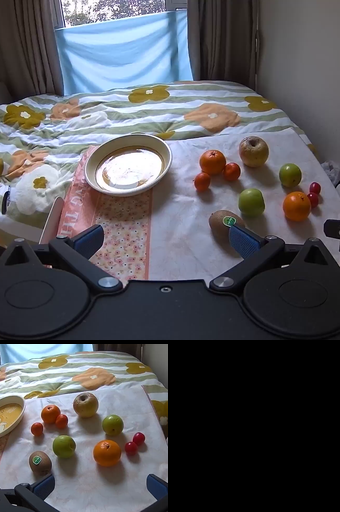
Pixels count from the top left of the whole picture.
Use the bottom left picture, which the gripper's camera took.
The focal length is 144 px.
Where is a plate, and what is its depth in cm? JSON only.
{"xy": [0, 417], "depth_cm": 41.5}
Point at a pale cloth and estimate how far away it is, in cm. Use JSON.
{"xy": [97, 488], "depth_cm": 29.3}
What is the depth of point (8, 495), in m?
0.08
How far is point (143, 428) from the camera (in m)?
0.39
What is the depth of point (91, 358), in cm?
109.2
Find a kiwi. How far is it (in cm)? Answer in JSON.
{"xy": [40, 463], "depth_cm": 28.7}
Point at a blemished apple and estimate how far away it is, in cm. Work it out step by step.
Location: (85, 405)
Edges: (73, 409), (98, 400)
Size in the image = √((98 − 73)² + (409 − 400)²) = 27 px
True size ≈ 7.1 cm
Distance from the camera = focal length × true size ÷ size in the image = 144 × 7.1 ÷ 27 = 37.9 cm
